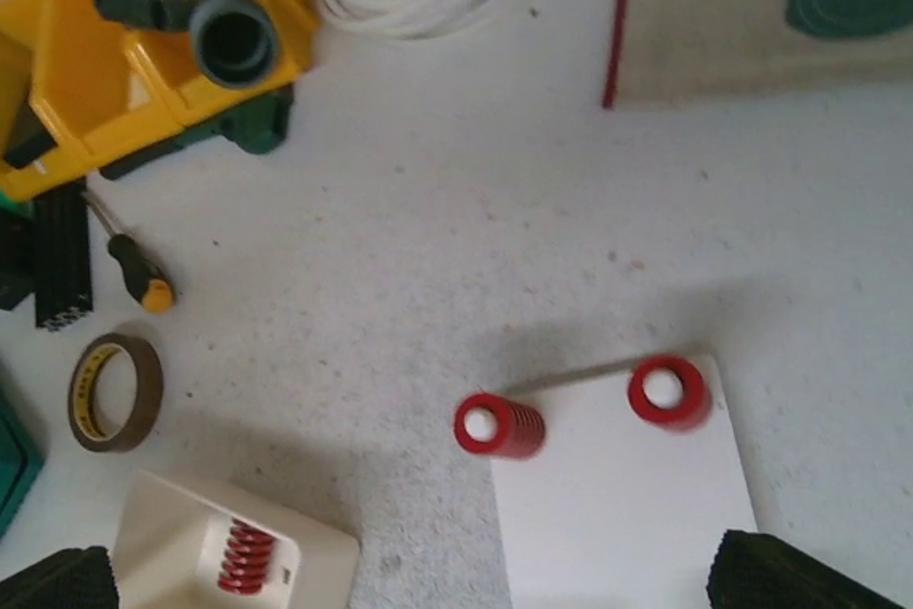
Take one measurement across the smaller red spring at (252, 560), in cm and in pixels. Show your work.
Real size: about 3.0 cm
Endpoints: (224, 553), (269, 565)
Size in pixels = sqrt((269 - 224)^2 + (565 - 553)^2) = 47 px
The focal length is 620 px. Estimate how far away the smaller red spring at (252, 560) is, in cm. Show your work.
Distance = focal length * real size / size in pixels = 620 * 3.0 / 47 = 39.6 cm
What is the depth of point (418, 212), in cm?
40.4
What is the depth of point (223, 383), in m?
0.47
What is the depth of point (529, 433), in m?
0.30
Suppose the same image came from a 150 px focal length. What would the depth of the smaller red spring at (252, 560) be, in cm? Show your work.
Distance = focal length * real size / size in pixels = 150 * 3.0 / 47 = 9.6 cm
